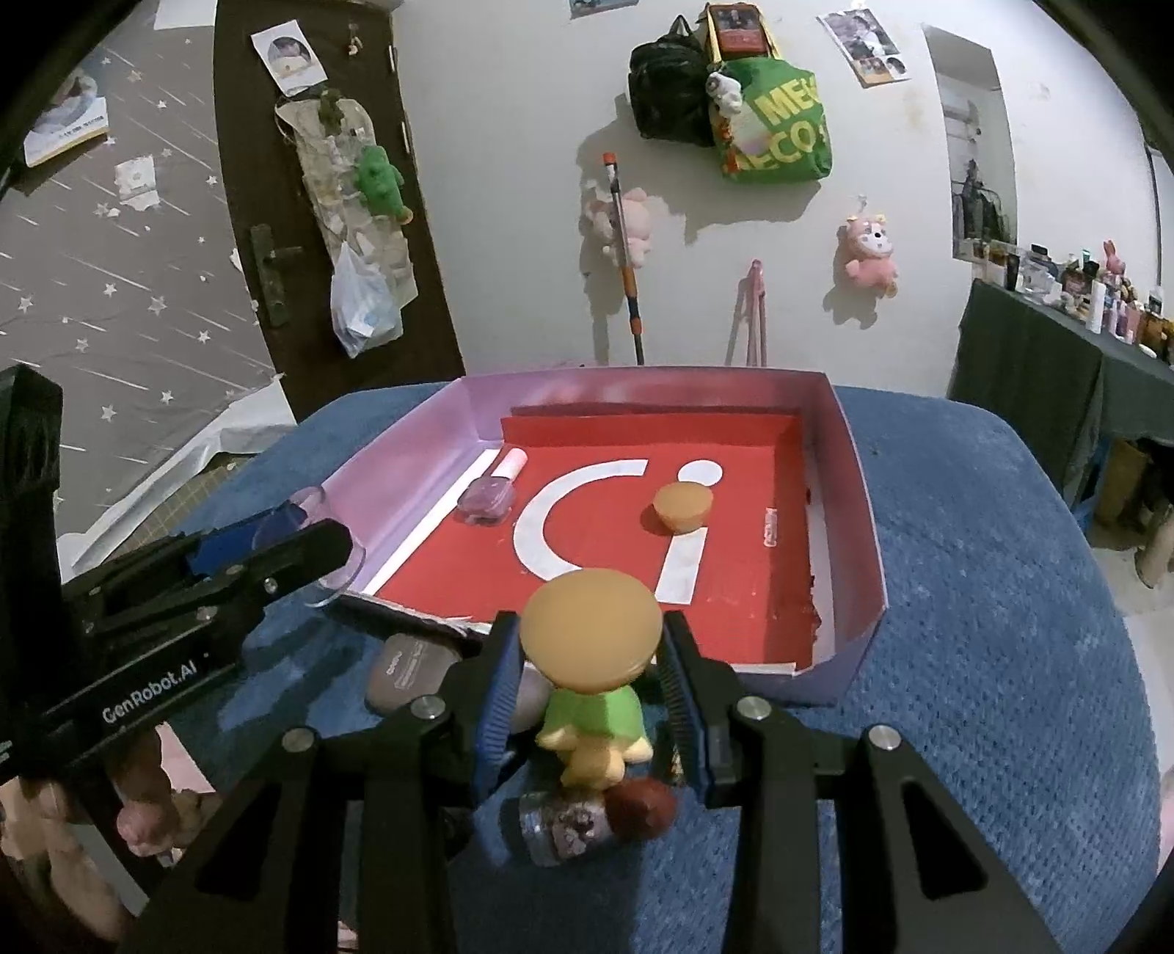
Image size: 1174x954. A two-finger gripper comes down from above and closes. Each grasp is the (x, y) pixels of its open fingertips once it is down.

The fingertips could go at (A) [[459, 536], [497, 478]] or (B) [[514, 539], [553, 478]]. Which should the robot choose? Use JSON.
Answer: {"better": "A", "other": "misses"}

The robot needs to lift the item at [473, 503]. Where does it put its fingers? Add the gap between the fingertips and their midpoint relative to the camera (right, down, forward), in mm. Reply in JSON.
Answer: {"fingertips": [[464, 537], [520, 478]], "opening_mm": 74, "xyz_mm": [-70, -3, 330]}

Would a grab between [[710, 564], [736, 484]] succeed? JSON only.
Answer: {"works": false, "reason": "slips"}

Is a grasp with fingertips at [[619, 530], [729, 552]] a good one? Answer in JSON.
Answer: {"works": false, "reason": "slips"}

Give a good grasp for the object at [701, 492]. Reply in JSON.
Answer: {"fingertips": [[639, 517], [728, 514]]}

